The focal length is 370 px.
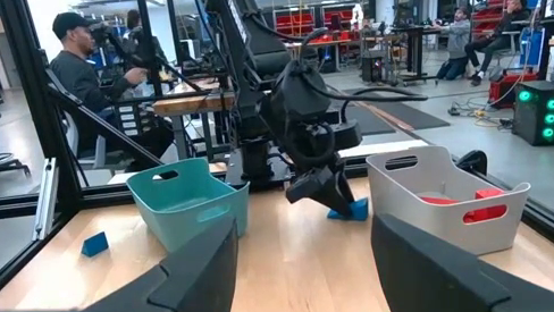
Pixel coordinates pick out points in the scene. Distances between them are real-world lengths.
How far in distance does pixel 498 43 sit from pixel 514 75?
128.7 centimetres

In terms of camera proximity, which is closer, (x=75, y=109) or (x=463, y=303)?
(x=463, y=303)

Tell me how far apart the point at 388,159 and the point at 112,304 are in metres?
0.58

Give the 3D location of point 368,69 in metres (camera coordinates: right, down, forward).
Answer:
(1.318, -1.242, 5.329)

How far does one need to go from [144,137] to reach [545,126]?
3125 mm

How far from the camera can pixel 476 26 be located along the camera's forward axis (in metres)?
5.05

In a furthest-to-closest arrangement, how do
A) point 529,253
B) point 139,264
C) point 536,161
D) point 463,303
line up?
point 536,161 → point 139,264 → point 529,253 → point 463,303

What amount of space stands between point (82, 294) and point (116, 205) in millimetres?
269

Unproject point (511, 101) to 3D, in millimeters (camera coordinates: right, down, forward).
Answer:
(2498, -579, 3907)

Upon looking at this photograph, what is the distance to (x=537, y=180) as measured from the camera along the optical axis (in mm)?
2435

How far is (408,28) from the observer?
5083 millimetres

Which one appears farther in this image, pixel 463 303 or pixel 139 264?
pixel 139 264

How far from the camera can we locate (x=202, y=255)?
0.246 feet

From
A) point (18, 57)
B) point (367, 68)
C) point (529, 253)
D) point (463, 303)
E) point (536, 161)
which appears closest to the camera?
point (463, 303)

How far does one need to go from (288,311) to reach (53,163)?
51.8cm

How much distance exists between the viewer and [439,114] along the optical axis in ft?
13.68

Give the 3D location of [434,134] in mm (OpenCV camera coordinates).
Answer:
(1514, -207, 3539)

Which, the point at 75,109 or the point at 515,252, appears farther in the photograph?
the point at 75,109

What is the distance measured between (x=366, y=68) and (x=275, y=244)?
516.7cm

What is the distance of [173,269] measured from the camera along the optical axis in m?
0.07

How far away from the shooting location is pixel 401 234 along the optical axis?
8.8 cm

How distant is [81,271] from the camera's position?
495 millimetres

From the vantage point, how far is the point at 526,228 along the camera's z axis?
1.581 ft
